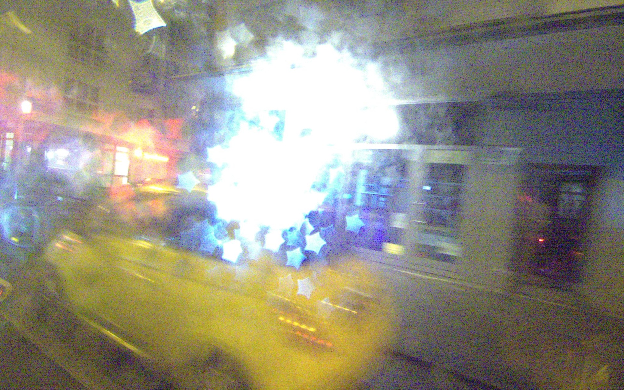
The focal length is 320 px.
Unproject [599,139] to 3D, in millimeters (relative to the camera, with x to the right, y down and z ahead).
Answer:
(4497, -965, 5049)

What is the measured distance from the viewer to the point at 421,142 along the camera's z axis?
6440 mm

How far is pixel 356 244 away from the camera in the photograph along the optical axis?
2742 millimetres

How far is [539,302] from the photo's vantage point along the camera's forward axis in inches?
211

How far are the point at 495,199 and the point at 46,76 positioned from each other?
20749mm

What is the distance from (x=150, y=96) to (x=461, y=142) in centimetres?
567

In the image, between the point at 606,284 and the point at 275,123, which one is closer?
the point at 606,284

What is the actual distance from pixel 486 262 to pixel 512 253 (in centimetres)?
44

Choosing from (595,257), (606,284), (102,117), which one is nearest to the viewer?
(606,284)

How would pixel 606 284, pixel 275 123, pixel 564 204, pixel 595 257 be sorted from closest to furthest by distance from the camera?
1. pixel 606 284
2. pixel 595 257
3. pixel 275 123
4. pixel 564 204

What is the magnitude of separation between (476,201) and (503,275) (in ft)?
4.35

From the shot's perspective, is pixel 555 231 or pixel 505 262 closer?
pixel 505 262

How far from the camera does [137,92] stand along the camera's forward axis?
547cm

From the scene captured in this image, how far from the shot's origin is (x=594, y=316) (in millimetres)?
4917

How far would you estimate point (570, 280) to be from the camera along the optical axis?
6816 mm

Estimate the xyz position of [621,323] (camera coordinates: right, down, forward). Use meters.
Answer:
(4.53, 1.69, 4.72)

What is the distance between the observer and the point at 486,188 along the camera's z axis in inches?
232

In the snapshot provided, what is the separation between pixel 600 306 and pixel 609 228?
1.17 m

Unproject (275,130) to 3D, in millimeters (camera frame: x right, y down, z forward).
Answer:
(-978, -1806, 8265)

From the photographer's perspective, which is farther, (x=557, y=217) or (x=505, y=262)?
(x=557, y=217)

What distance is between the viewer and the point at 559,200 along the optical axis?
13.5 meters

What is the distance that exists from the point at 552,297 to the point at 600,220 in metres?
1.48

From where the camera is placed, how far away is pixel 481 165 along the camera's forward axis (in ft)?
19.4
